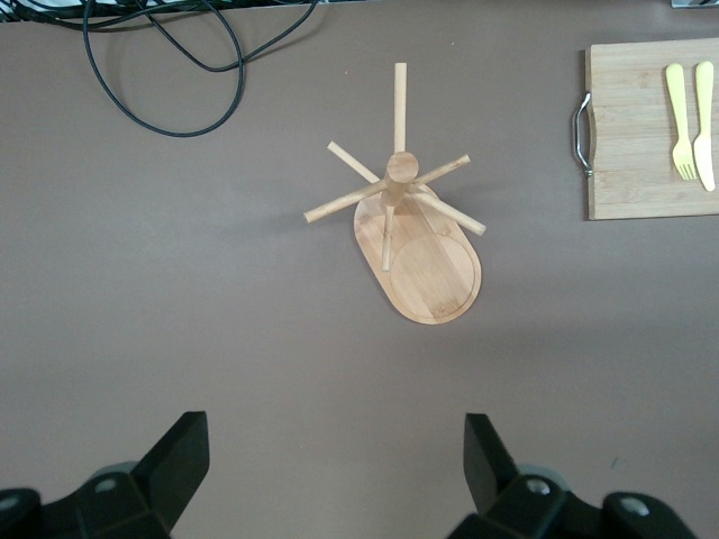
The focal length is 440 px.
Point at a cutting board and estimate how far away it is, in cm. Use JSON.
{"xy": [635, 182], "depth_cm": 60.2}
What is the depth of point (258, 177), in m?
0.623
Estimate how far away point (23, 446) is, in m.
0.645
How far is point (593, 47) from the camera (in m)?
0.593
